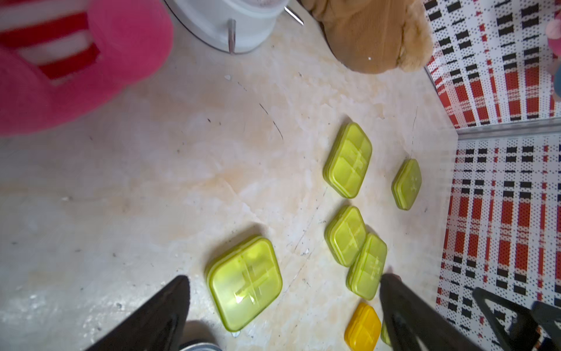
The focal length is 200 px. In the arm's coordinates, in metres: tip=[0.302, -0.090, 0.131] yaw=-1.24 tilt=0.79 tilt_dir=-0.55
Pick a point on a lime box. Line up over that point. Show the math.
Lime box: pixel (245, 282)
Spot straight below the gripper: (205, 230)
Gap right in the image ≈ 0.032 m
Gap up in the image ≈ -0.050 m
Image right, in the arm's axes = (cos(yaw), sin(yaw)) = (cos(-1.24), sin(-1.24)) = (0.325, -0.946)
Image up, in the arm's axes = (-sin(yaw), cos(yaw)) = (0.946, 0.325)
Move = gap right × image right + gap up × image up = 0.032 × (0.325, -0.946) + (-0.050) × (0.946, 0.325) = (-0.037, -0.047) m
New position = tip + move = (0.302, -0.090) + (-0.037, -0.047) = (0.265, -0.137) m
Distance to move = √((-0.037)² + (-0.047)²) = 0.060 m
Lined up to begin with (within 0.02 m)? 0.060 ≥ 0.02, so no
